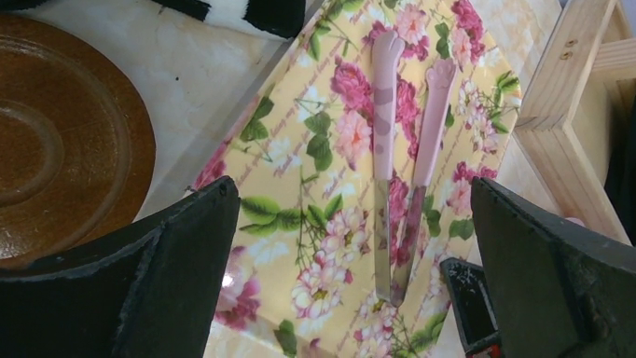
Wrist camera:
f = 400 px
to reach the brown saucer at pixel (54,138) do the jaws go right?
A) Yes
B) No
B
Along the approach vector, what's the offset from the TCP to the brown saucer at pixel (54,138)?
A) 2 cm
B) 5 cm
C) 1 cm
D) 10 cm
A
